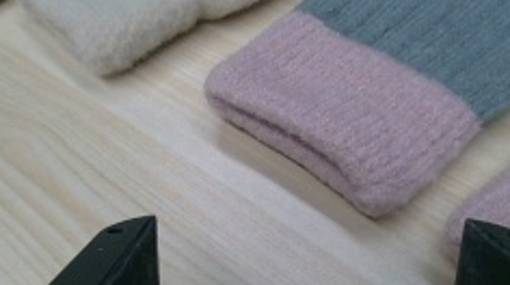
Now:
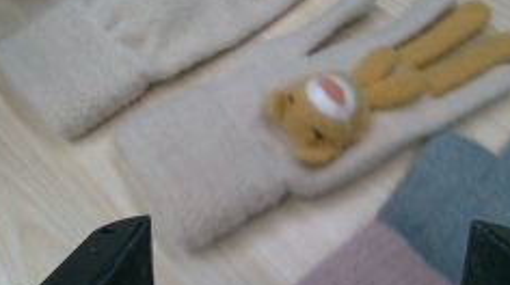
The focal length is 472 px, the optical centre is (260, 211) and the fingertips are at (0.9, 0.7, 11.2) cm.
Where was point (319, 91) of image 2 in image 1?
out of view
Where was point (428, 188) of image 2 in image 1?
out of view
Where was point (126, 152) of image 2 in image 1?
out of view
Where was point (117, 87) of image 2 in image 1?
out of view
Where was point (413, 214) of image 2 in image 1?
[327, 4]
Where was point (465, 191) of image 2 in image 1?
out of view
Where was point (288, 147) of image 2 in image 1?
out of view
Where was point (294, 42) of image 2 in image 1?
out of view
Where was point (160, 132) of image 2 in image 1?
out of view
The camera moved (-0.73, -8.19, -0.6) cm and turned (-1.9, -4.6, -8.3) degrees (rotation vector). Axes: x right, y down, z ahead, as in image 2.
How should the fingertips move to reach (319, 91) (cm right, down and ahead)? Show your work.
In image 1: out of view, so can't triangulate
Depth ≈ 19.8 cm
Right of the camera = (x - centre x) · depth / focal length = (319 - 260) · 19.8 / 472 = 2.5 cm
Down from the camera = (y - centre y) · depth / focal length = (91 - 211) · 19.8 / 472 = -5.0 cm
Offset = (right, down, depth) - fingertips = (2.5, -5.0, 19.8) - (0.9, 0.7, 11.2) = (1.6, -5.7, 8.6) cm
If I closed now, would that point be between the fingertips? no
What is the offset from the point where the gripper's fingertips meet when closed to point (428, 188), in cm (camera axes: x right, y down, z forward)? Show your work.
In image 1: out of view, so can't triangulate
Depth ≈ 19.0 cm
Right of the camera = (x - centre x) · depth / focal length = (428 - 260) · 19.0 / 472 = 6.8 cm
Down from the camera = (y - centre y) · depth / focal length = (188 - 211) · 19.0 / 472 = -0.9 cm
Offset = (right, down, depth) - fingertips = (6.8, -0.9, 19.0) - (0.9, 0.7, 11.2) = (5.9, -1.6, 7.8) cm
If I closed now, would that point be between the fingertips? no
